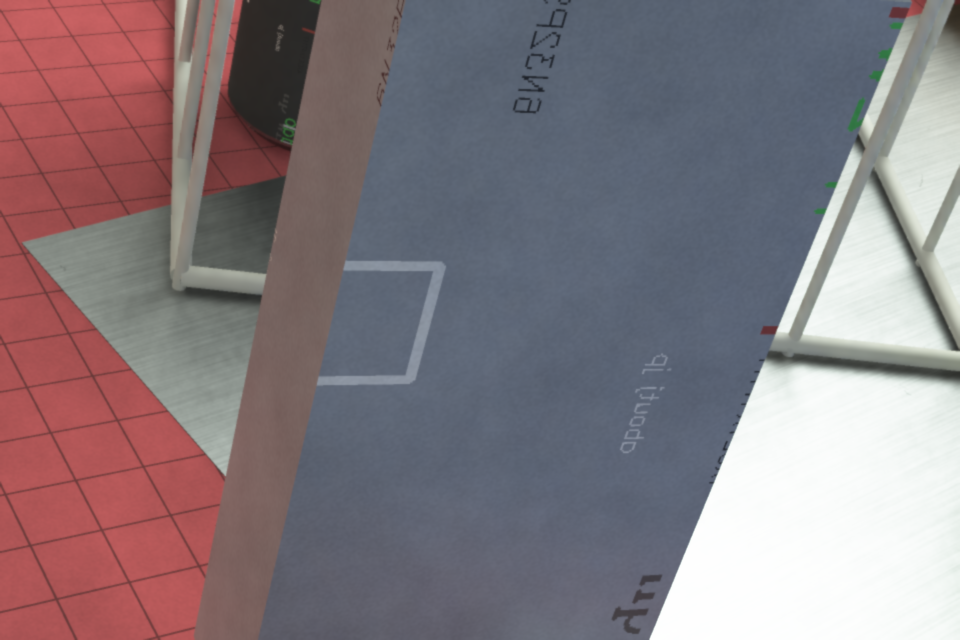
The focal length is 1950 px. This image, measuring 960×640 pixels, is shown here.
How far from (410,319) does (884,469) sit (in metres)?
0.225

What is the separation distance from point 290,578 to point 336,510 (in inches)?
0.69

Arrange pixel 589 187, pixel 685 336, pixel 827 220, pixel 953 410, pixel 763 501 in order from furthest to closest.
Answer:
pixel 827 220
pixel 953 410
pixel 763 501
pixel 685 336
pixel 589 187

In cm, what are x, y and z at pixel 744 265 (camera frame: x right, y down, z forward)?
(4.4, -0.9, 32.6)

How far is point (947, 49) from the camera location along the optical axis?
0.701 m

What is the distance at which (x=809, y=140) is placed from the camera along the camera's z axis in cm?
31.2

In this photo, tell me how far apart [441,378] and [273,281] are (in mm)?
39

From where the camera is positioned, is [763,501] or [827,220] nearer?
[763,501]

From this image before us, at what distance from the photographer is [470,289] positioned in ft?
1.025

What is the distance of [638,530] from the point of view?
1.193ft

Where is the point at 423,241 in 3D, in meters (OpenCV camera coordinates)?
(-0.009, -0.012, 0.303)

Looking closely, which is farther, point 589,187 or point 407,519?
point 407,519

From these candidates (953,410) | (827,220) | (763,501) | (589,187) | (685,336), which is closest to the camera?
(589,187)

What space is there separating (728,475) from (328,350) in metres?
0.197

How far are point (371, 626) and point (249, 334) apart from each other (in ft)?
0.467

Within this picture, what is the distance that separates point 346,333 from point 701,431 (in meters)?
0.075

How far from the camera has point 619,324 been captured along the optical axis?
0.327 metres

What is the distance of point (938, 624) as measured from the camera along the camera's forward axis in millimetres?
461

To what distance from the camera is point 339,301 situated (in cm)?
30.7

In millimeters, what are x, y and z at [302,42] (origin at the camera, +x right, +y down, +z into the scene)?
(-48, -75, 529)

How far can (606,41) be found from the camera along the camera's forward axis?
0.288 metres

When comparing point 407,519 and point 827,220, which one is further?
point 827,220

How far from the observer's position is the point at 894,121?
2.000 feet
